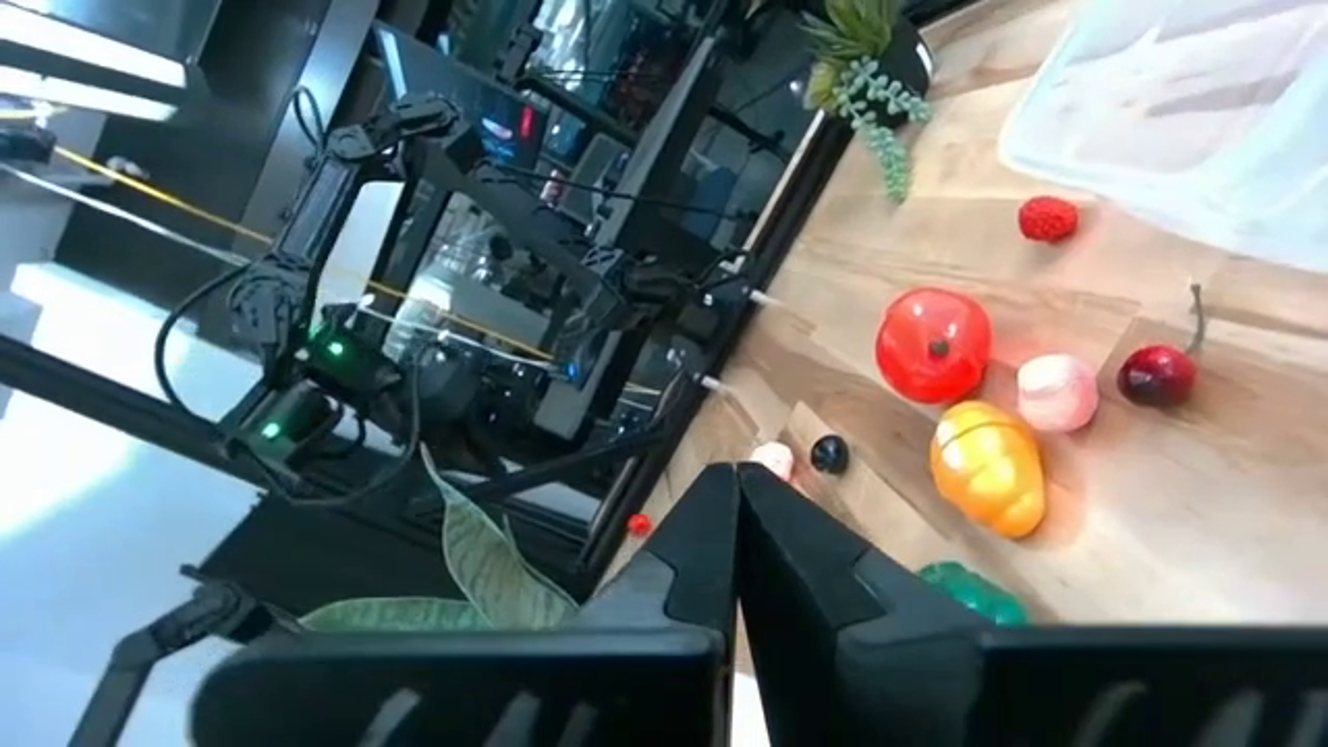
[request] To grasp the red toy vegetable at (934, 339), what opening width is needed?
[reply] About 55 mm across.
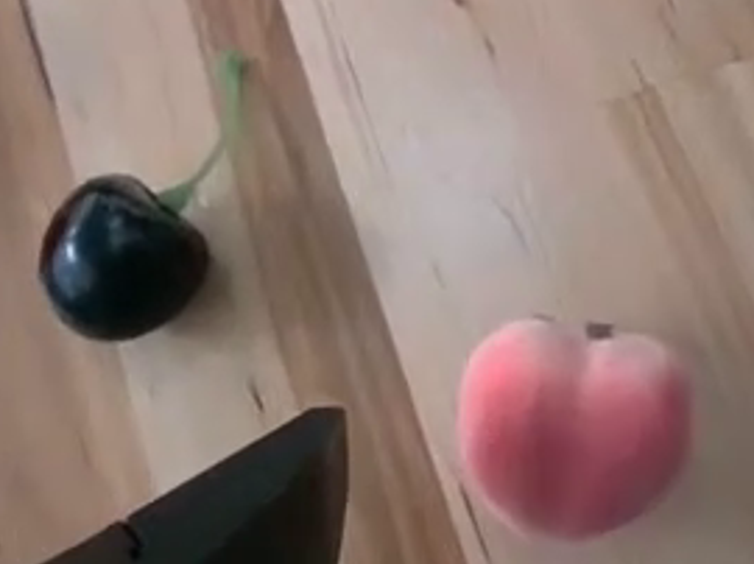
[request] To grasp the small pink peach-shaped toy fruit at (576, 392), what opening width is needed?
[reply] About 31 mm across.
